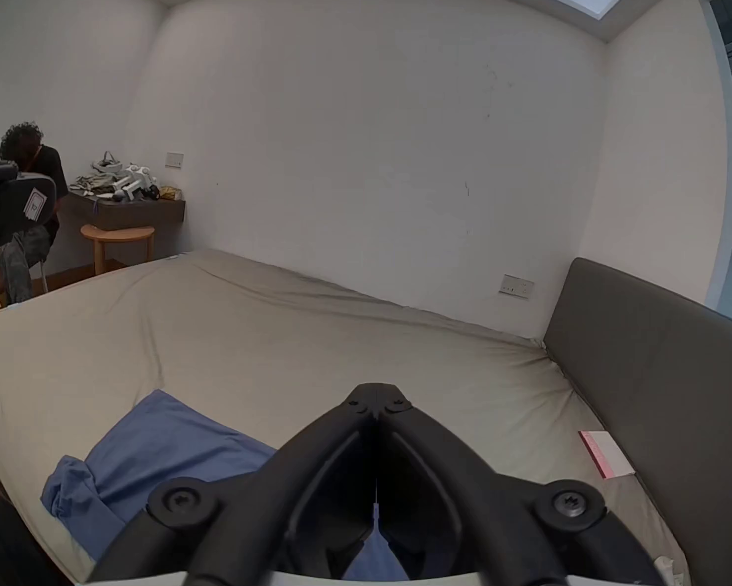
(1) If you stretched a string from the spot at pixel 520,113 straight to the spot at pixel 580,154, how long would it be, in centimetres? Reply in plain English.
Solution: Just about 38.5 cm.
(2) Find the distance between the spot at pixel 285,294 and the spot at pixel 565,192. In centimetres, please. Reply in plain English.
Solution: About 145.3 cm, straight-line.
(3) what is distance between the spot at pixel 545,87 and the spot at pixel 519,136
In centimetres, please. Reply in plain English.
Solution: Roughly 34.0 cm in a straight line.
